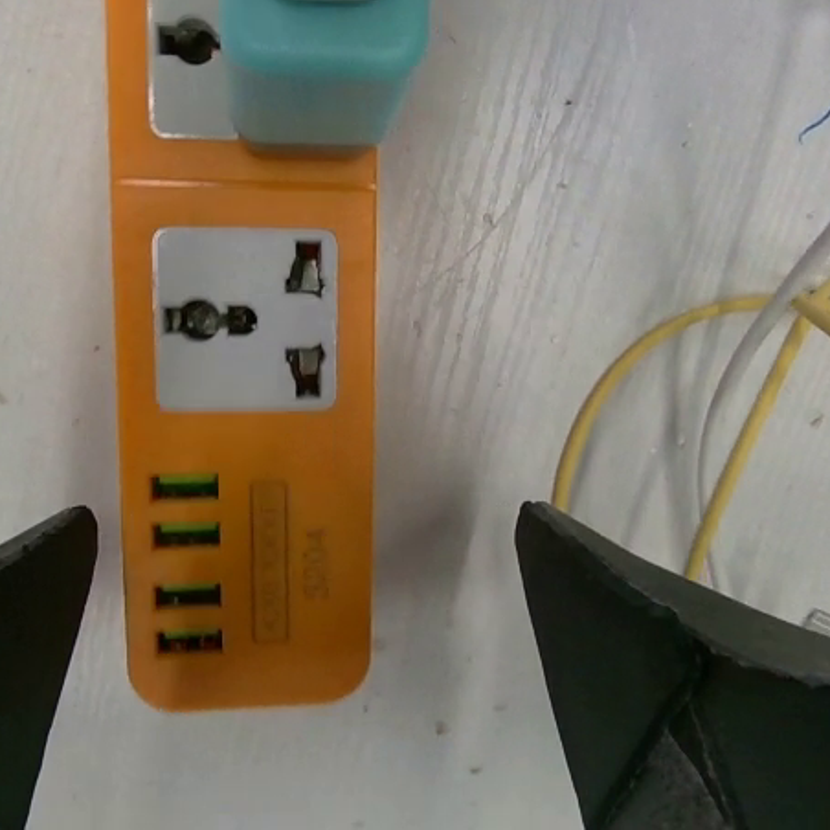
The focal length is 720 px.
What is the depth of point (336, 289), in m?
0.134
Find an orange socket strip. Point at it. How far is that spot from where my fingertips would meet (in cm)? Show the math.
Where the fingertips would meet: at (308, 513), depth ~ 14.8 cm
Orange socket strip: at (272, 628), depth ~ 14.1 cm
Forward = object depth - fingertip depth = 14.1 - 14.8 = -0.7 cm
Right of the fingertips ~ -0.7 cm
Down from the fingertips ~ 2.2 cm
Total distance = sqrt(forward**2 + right**2 + down**2) = sqrt((-0.7)**2 + (-0.7)**2 + 2.2**2) = 2.4 cm
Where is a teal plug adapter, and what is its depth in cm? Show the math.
Position in the image: (318, 68)
Opposite edges: (223, 50), (423, 50)
Apparent size = 423 - 223 = 200 px
Actual size ~ 2.5 cm
Distance from the camera = focal length * actual size / apparent size = 720 * 2.5 / 200 = 9.0 cm
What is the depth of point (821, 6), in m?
0.166
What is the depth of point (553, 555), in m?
0.123
